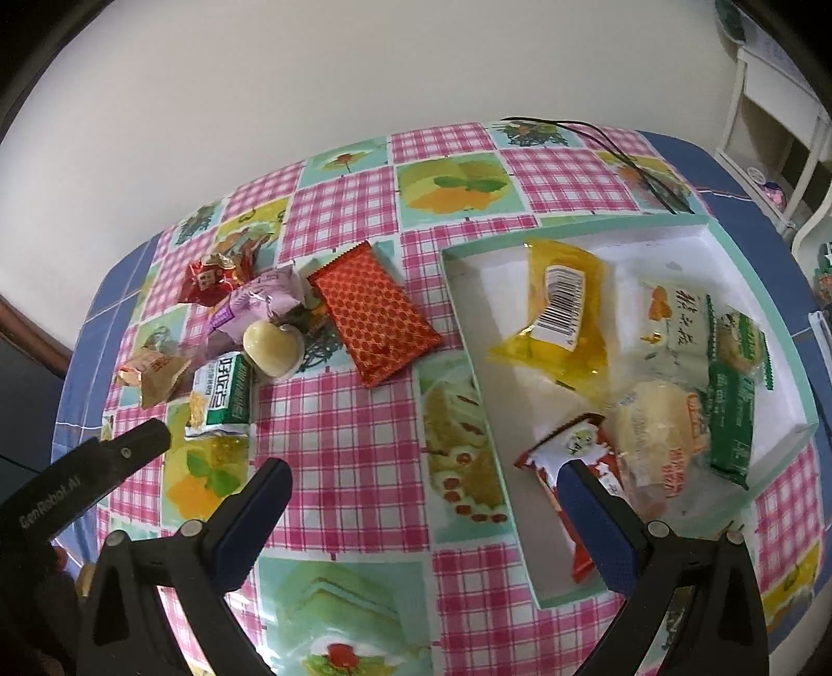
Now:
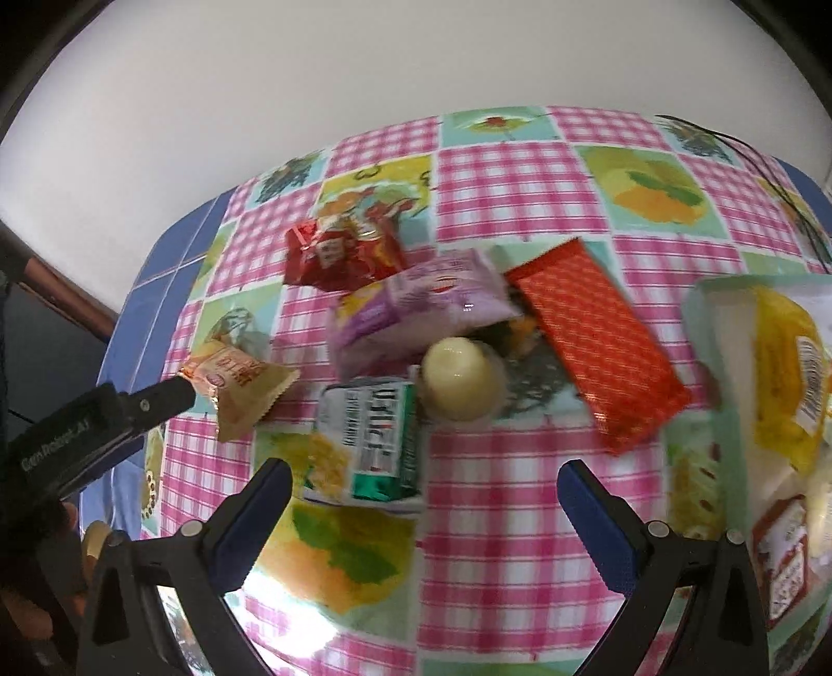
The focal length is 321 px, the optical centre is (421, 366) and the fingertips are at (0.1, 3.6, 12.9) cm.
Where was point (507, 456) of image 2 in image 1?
[302, 396]
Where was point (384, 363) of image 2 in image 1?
[232, 345]
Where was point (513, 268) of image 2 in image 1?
[315, 272]
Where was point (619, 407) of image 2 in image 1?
[372, 354]
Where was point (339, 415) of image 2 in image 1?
[204, 378]
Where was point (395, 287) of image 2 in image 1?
[234, 296]
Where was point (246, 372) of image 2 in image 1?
[158, 362]
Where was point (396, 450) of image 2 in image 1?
[228, 392]
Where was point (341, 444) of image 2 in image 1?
[203, 394]
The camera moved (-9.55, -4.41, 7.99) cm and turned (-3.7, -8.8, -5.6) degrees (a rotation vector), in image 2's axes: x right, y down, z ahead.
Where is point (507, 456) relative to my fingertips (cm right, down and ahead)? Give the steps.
Same point in image 1: (302, 396)
Lens distortion: too large to triangulate
Depth ~ 15.0 cm
Right of the camera ~ 4.2 cm
Down from the camera ~ 4.5 cm
From the fingertips = (right, down, depth) - fingertips = (4.2, 4.5, 15.0) - (0.1, 3.6, 12.9) = (4.1, 0.9, 2.1) cm
Would closing now pinch that exact spot? no
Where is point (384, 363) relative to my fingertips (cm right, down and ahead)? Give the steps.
Same point in image 1: (232, 345)
Lens distortion: too large to triangulate
Depth ~ 17.3 cm
Right of the camera = (x - centre x) * depth / focal length = (384 - 421) * 17.3 / 321 = -2.0 cm
Down from the camera = (y - centre y) * depth / focal length = (363 - 366) * 17.3 / 321 = -0.2 cm
From the fingertips = (right, down, depth) - fingertips = (-2.0, -0.2, 17.3) - (0.1, 3.6, 12.9) = (-2.1, -3.8, 4.4) cm
Would closing now pinch that exact spot? no
